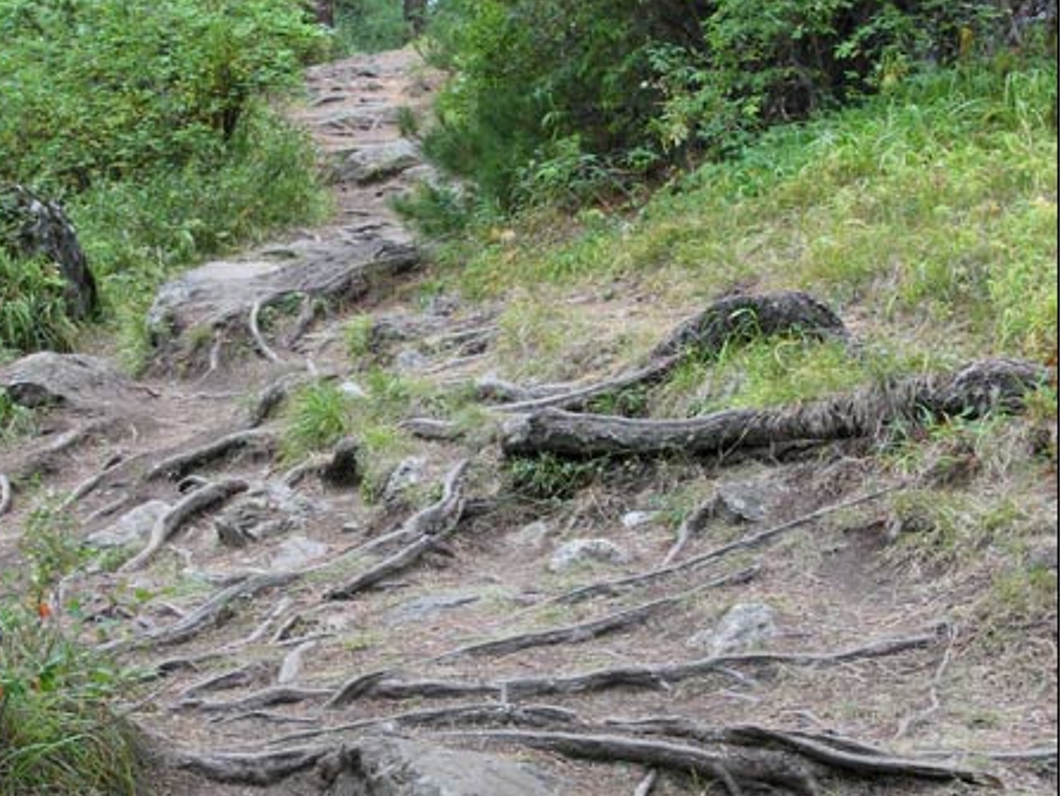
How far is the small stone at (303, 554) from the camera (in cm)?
685.9
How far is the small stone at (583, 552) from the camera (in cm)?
610.5
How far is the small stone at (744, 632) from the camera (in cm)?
526.6
